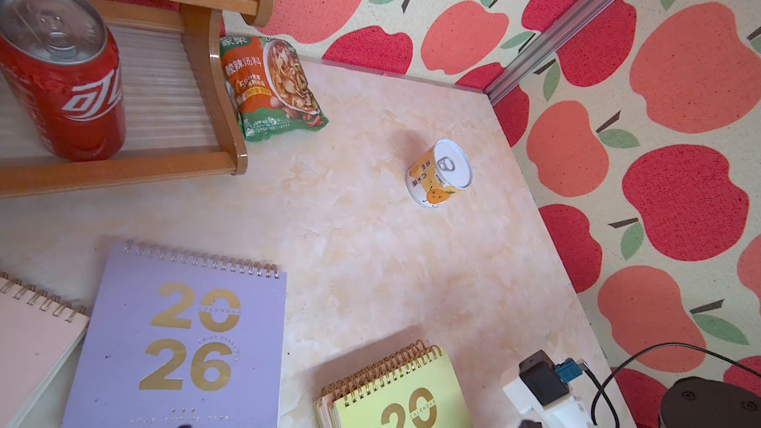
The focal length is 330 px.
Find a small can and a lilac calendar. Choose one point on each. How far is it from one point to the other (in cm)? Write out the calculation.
Small can: pixel (55, 51), depth ≈ 19.5 cm
Lilac calendar: pixel (182, 344), depth ≈ 27.0 cm
Difference in the image plane ≈ 18.7 cm
Depth difference = 27.0 − 19.5 = 7.5 cm
Distance = √(difference in the image plane² + depth difference²) = √(18.7² + 7.5²) = 20.1 cm
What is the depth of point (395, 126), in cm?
52.8
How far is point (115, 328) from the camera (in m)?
0.251
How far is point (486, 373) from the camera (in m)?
0.445
